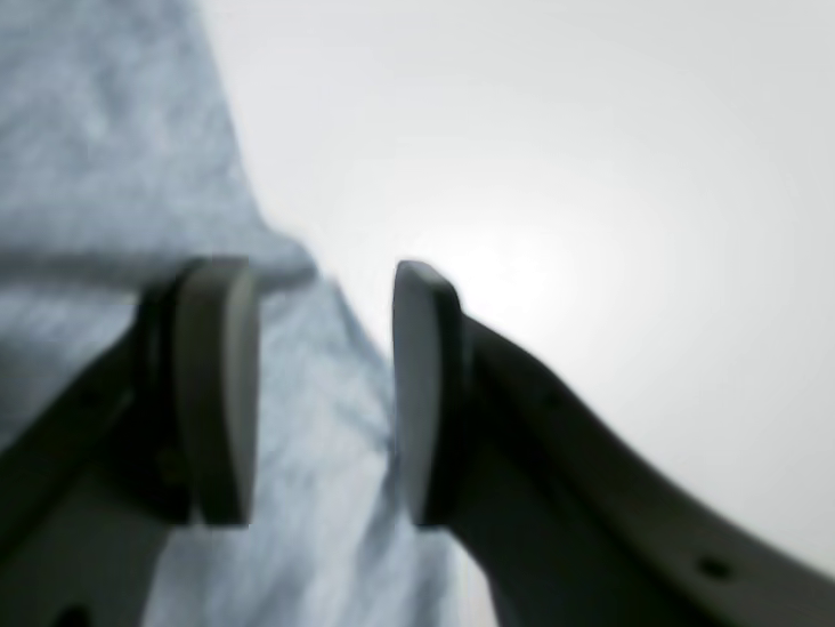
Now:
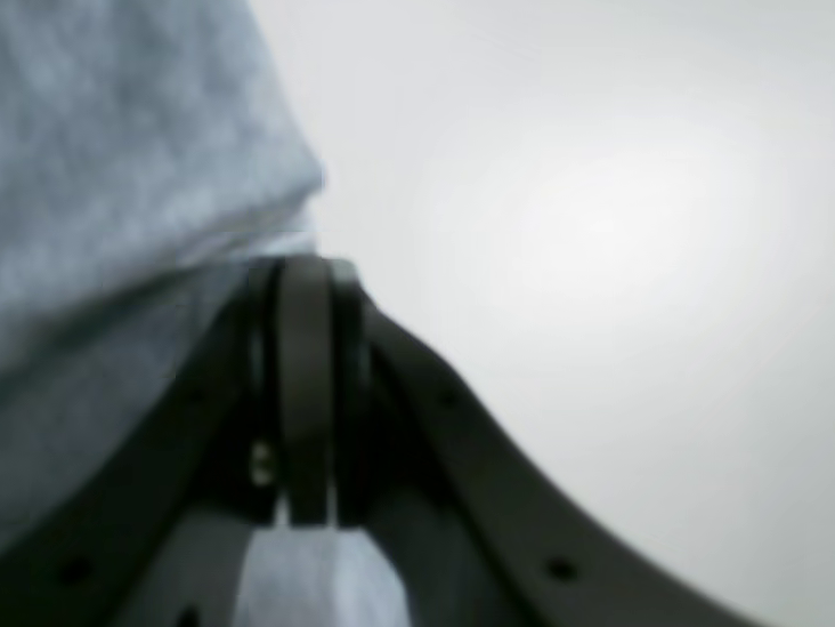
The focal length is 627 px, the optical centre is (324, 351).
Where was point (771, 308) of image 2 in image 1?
[497, 214]
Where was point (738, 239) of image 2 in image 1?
[472, 165]
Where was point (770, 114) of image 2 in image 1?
[487, 93]
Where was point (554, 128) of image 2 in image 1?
[352, 71]
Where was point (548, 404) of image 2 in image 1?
[351, 245]
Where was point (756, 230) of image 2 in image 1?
[483, 161]
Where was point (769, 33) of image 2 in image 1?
[482, 46]
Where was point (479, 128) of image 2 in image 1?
[305, 61]
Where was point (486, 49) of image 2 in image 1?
[310, 17]
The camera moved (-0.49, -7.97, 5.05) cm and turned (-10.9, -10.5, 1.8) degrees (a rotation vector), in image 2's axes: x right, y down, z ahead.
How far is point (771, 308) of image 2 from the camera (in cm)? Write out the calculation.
Match in image 1: (497, 214)
Lens distortion: small
Without the rotation = (497, 214) rotated by (10.9, 10.5, -1.8) degrees = (639, 58)
Parallax in y = 58 - 308 = -250 px
Pixels from centre = 58 - 351 = -293 px
Depth = (focal length * move down - pixels from centre * move ahead) / parallax = (627 * (-7.97) - (-293) * 5.05) / (-250) = (-4997.19 - (-1479.65)) / (-250) = -3517.54 / (-250) = 14.1 cm
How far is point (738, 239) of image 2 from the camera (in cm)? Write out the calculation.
Match in image 1: (472, 165)
Lens distortion: small
Without the rotation = (472, 165) rotated by (10.9, 10.5, -1.8) degrees = (610, 0)
Parallax in y = 0 - 239 = -239 px
Pixels from centre = 0 - 351 = -351 px
Depth = (focal length * move down - pixels from centre * move ahead) / parallax = (627 * (-7.97) - (-351) * 5.05) / (-239) = (-4997.19 - (-1772.55)) / (-239) = -3224.64 / (-239) = 13.5 cm
